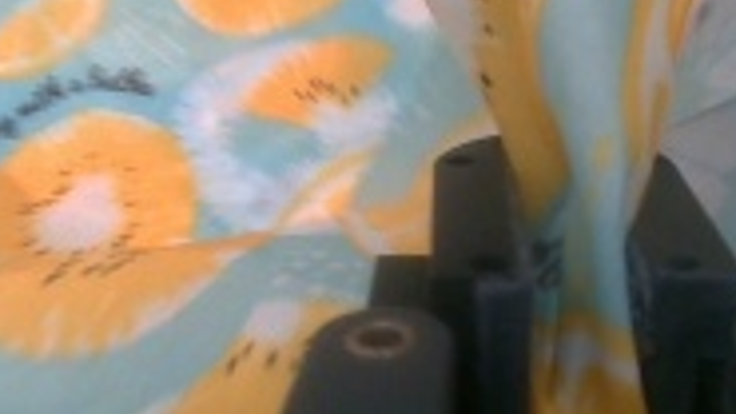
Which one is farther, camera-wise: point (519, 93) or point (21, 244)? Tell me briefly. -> The farther one is point (21, 244).
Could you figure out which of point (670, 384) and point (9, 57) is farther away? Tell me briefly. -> My answer is point (9, 57).
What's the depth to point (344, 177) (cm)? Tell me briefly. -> It's roughly 17.0 centimeters from the lens.
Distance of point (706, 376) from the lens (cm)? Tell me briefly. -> Estimated at 8.2 centimeters.
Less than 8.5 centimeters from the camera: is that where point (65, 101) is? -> No
